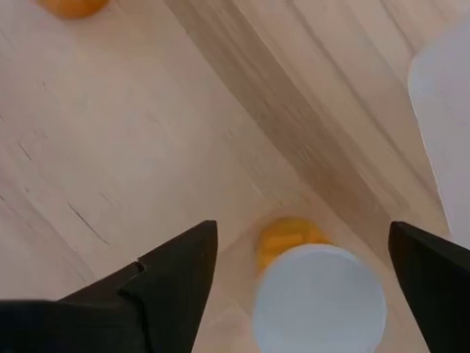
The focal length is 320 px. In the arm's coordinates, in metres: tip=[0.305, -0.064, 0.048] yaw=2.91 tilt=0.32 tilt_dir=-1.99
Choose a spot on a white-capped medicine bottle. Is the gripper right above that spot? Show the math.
White-capped medicine bottle: pixel (318, 293)
Where the gripper would land: (309, 233)
Error right in the picture ≈ 0.001 m
Error up in the picture ≈ -0.017 m
Picture right, in the arm's axes = (cos(yaw), sin(yaw)) = (cos(2.91), sin(2.91)) = (-0.973, 0.230)
Picture up, in the arm's axes = (-sin(yaw), cos(yaw)) = (-0.230, -0.973)
Move = error right · picture right + error up · picture up = 0.001 · (-0.973, 0.230) + (-0.017) · (-0.230, -0.973) = (0.003, 0.017) m
Target = tip + move = (0.305, -0.064) + (0.003, 0.017) = (0.308, -0.047) m
Distance to move = √(0.003² + 0.017²) = 0.017 m
Lined up (within 0.02 m)? 0.017 < 0.02, so yes
